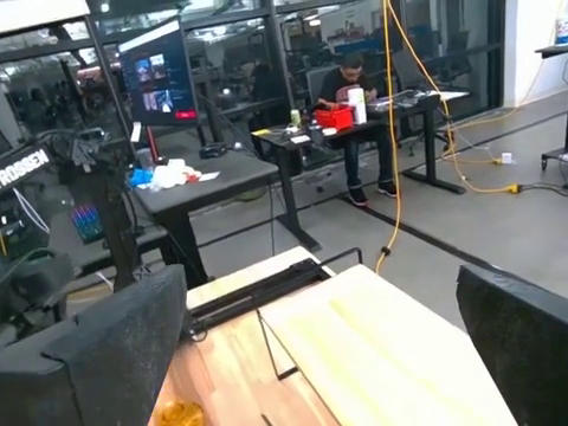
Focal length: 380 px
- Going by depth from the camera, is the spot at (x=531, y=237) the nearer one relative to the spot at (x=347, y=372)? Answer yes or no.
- no
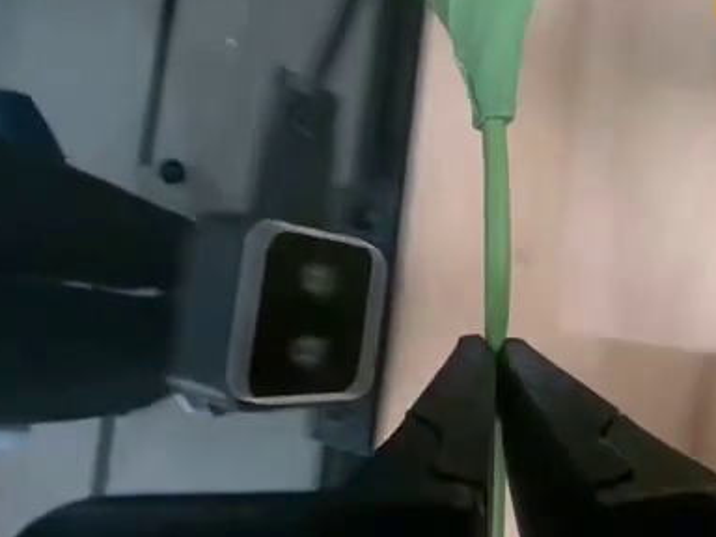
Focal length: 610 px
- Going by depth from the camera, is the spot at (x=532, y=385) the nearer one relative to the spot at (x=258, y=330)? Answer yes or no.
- yes
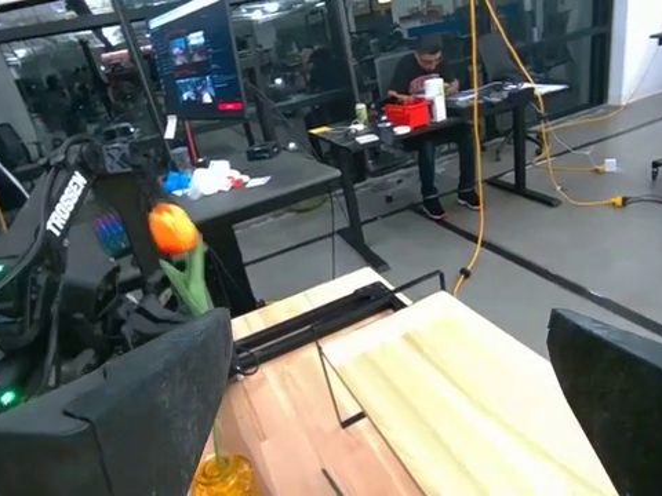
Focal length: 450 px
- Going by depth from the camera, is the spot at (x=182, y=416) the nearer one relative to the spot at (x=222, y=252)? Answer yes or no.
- yes
